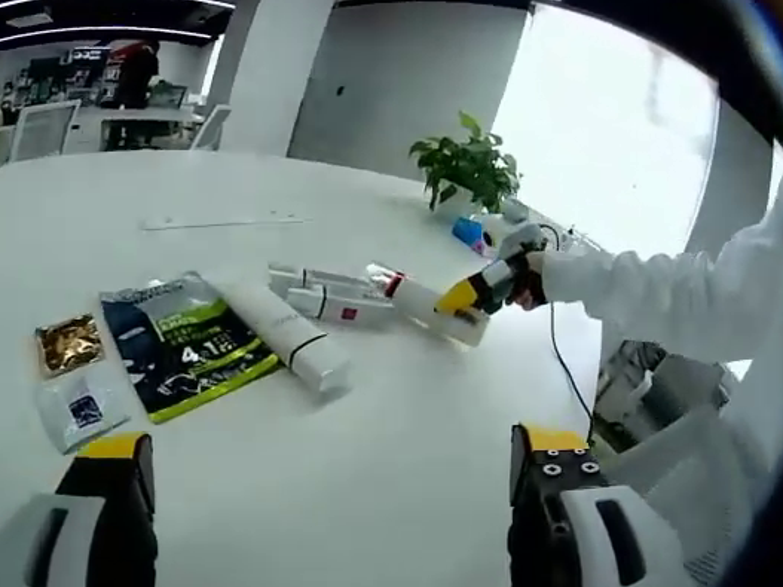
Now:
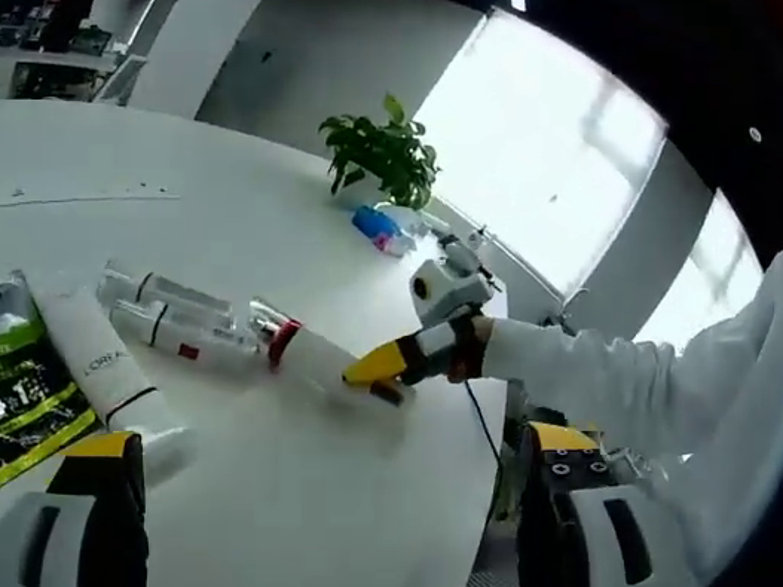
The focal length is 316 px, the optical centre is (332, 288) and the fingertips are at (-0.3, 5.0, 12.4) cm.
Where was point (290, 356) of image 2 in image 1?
[400, 302]
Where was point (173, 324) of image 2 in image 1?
[333, 297]
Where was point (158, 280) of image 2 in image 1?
[312, 272]
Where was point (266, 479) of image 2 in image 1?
[408, 398]
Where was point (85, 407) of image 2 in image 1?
[269, 353]
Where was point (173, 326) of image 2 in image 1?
[334, 297]
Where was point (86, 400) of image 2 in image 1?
[270, 348]
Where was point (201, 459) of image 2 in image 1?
[360, 383]
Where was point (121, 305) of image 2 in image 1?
[292, 291]
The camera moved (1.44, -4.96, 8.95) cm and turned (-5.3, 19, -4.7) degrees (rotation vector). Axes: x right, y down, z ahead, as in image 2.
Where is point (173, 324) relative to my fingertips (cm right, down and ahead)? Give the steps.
In image 1: (333, 297)
Lens distortion: too large to triangulate
Depth ≈ 21.3 cm
Right of the camera ≈ -11.9 cm
Down from the camera ≈ 2.7 cm
Offset = (right, down, depth) − fingertips = (-11.9, 2.7, 21.3) − (-0.3, 5.0, 12.4) = (-11.6, -2.3, 8.9) cm
Between the fingers? no
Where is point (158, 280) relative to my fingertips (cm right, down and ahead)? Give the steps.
In image 1: (312, 272)
Lens distortion: too large to triangulate
Depth ≈ 23.5 cm
Right of the camera ≈ -14.6 cm
Down from the camera ≈ -0.7 cm
Offset = (right, down, depth) − fingertips = (-14.6, -0.7, 23.5) − (-0.3, 5.0, 12.4) = (-14.3, -5.7, 11.1) cm
Between the fingers? no
